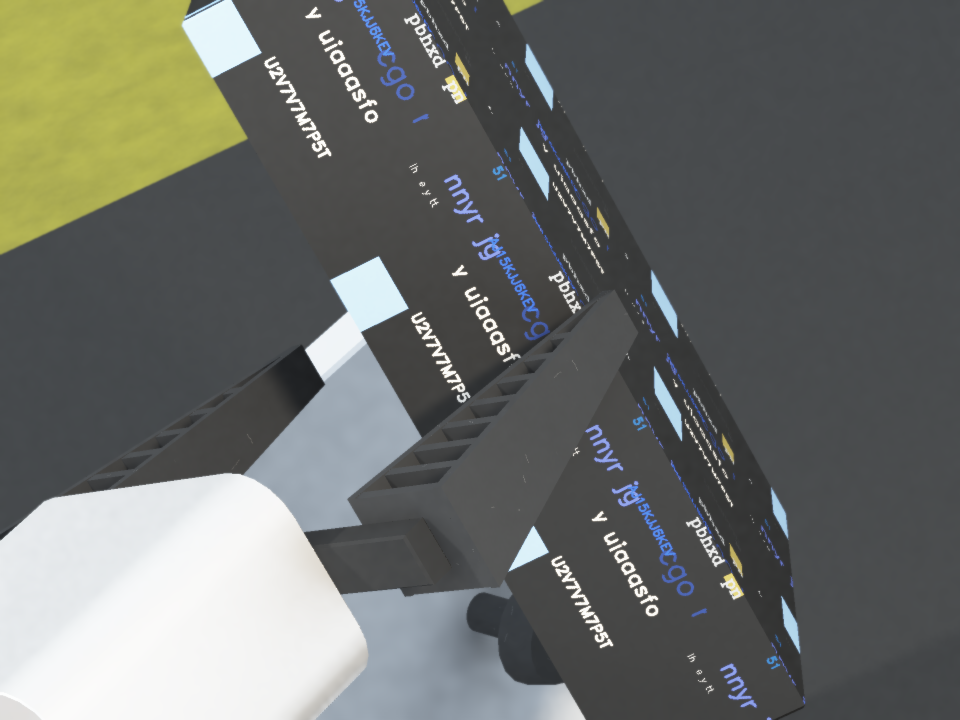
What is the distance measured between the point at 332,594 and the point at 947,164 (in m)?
0.594

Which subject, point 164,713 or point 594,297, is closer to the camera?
point 164,713

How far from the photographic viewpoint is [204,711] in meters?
0.655

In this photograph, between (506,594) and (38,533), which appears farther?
(506,594)

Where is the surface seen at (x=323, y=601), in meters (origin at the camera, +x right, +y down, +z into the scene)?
(-0.027, 0.042, 0.675)

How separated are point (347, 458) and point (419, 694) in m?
0.068

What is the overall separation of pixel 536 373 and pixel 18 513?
0.568 metres

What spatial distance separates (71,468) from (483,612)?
322mm

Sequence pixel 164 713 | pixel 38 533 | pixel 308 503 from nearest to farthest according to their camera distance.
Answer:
pixel 164 713
pixel 38 533
pixel 308 503

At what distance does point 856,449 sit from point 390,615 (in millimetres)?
230

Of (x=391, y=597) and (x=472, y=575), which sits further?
(x=391, y=597)

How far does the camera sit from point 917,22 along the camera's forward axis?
1.316 m

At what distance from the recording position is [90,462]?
124.5 centimetres

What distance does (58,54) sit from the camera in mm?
3593

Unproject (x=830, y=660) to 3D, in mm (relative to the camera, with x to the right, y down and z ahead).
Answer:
(94, 81, 1046)

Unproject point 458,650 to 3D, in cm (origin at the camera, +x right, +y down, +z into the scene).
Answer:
(-0.5, 7.1, 95.7)

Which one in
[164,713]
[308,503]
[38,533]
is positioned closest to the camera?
[164,713]

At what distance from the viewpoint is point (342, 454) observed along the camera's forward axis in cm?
91.5

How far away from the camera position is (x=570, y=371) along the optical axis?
69.6 cm

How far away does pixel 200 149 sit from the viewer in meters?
3.353

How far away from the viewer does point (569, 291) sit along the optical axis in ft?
2.341

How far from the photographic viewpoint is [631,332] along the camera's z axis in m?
0.717
